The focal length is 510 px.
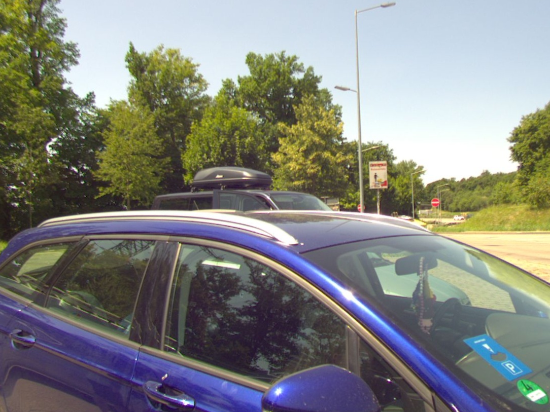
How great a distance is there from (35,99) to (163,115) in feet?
43.3

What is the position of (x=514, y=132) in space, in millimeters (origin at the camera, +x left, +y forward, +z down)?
(-23472, 49268, -7046)

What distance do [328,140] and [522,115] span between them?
35715mm

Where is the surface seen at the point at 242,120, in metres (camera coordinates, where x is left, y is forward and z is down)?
(2.28, 36.57, -6.01)

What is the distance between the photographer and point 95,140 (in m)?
39.5

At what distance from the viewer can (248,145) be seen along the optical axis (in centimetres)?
3496

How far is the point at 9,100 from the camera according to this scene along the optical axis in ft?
106

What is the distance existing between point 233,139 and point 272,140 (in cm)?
3395

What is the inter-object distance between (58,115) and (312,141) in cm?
2158

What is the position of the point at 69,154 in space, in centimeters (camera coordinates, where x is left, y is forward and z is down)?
(1512, 3768, -367)

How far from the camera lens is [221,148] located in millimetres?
34545

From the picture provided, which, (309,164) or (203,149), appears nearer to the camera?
(309,164)

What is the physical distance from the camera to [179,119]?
5313 centimetres

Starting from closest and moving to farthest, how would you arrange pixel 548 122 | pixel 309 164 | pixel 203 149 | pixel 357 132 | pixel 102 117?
pixel 309 164 < pixel 357 132 < pixel 203 149 < pixel 102 117 < pixel 548 122

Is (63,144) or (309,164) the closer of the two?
(309,164)

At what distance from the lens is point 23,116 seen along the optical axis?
28445 millimetres

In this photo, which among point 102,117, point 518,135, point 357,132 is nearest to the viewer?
point 357,132

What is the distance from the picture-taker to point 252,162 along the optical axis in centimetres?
3603

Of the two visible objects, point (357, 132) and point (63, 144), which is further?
point (63, 144)

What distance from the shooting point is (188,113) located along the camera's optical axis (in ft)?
168

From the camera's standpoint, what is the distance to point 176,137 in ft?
155

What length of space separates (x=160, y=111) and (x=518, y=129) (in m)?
34.3

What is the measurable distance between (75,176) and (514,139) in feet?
134
